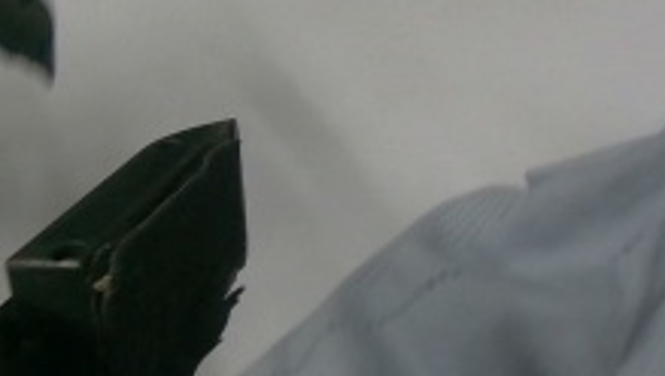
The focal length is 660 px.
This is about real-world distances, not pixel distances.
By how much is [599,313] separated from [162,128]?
236mm

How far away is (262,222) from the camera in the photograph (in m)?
0.284

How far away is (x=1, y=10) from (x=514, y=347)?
14.9cm

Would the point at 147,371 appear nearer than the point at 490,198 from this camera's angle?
Yes

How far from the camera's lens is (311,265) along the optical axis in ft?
0.870

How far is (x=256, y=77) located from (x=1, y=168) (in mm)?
129

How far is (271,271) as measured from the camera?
0.882ft

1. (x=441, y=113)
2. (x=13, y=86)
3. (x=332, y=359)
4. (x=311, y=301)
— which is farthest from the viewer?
(x=13, y=86)

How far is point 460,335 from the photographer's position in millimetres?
173

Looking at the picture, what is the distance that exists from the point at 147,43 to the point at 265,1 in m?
0.069

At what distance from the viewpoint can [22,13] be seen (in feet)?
0.543

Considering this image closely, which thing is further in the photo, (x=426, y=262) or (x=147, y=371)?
(x=426, y=262)

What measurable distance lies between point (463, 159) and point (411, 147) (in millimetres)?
24

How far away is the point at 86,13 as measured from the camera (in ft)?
1.371

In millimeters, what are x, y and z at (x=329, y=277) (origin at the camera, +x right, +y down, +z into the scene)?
(0, 33, 259)

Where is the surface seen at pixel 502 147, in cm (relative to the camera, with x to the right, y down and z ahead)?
(7.2, -1.7, 27.1)

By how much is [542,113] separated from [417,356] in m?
0.142

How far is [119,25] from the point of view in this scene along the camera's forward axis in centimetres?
40.1

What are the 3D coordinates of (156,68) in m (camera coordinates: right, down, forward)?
(-0.092, -0.065, 0.367)

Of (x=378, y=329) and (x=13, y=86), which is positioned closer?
(x=378, y=329)

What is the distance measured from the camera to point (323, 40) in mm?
345

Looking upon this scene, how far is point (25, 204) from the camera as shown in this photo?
33.1 centimetres

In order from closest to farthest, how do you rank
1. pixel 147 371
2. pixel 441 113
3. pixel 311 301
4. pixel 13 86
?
pixel 147 371 < pixel 311 301 < pixel 441 113 < pixel 13 86
